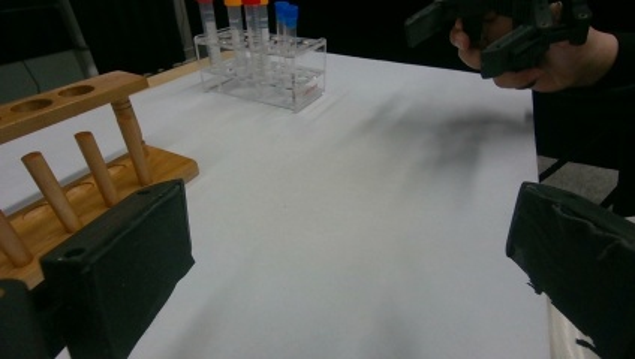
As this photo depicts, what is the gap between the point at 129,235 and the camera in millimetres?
64

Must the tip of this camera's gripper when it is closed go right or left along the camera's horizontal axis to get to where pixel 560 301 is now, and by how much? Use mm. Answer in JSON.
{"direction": "right", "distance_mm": 46}

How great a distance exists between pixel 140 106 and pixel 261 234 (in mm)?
296

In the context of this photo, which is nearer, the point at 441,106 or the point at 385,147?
the point at 385,147

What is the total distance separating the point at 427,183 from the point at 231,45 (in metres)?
0.29

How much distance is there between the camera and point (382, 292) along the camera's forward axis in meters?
0.20

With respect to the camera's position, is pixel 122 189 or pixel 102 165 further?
pixel 122 189

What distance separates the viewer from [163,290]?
0.08 metres

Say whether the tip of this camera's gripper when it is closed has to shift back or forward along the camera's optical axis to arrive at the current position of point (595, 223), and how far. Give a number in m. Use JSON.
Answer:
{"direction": "back", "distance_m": 0.049}

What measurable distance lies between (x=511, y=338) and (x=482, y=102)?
1.128ft

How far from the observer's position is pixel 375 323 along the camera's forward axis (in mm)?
180

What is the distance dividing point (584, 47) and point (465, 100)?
5.65 inches

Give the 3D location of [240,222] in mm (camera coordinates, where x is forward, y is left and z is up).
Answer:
(246, 58, -32)

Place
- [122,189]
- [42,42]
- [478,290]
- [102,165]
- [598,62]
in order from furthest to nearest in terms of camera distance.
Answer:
[42,42] → [598,62] → [122,189] → [102,165] → [478,290]

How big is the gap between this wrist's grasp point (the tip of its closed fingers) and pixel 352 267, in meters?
0.11

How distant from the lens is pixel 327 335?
17.4 cm

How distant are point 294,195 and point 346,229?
0.188 ft

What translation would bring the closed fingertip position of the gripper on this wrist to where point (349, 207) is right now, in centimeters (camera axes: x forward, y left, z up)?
(14.7, -1.6, -1.4)

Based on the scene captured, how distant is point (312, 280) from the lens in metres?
0.20

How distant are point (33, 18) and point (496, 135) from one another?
2.24 metres

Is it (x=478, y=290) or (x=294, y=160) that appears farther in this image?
(x=294, y=160)

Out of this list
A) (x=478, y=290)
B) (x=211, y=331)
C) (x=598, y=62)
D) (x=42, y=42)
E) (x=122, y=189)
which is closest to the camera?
(x=211, y=331)

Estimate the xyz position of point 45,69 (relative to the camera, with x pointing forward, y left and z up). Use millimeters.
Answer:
(1445, 1218, 496)

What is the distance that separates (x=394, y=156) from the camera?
323 mm

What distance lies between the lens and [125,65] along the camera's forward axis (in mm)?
2175

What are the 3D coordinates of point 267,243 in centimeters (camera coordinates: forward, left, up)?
(22.9, 3.5, -4.4)

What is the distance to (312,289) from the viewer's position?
19.8 cm
